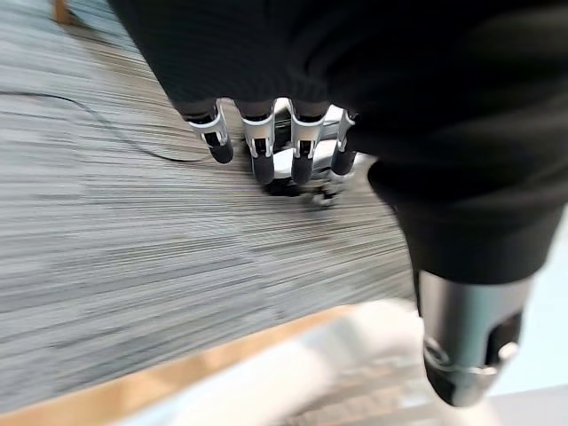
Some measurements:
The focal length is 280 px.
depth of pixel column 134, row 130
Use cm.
It's 83.4 centimetres away.
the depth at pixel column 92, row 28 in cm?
That's 95.4 centimetres.
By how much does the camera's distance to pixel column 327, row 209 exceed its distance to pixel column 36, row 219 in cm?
63.4 centimetres farther.
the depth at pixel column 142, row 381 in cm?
That's 17.0 centimetres.
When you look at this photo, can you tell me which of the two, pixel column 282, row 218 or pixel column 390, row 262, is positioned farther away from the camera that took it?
pixel column 390, row 262
